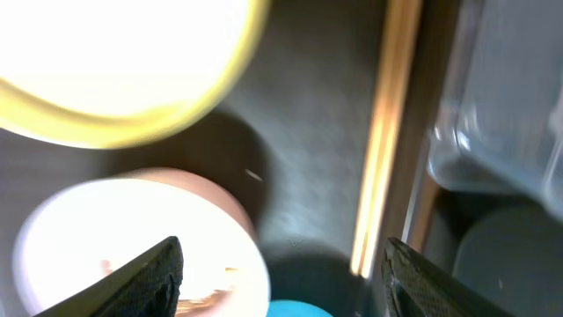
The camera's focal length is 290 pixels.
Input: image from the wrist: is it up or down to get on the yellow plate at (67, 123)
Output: It has to go up to point at the yellow plate.
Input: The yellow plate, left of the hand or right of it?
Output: Left, as far as I can tell.
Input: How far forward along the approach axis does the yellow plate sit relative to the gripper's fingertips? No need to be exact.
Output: 9 cm along the approach axis.
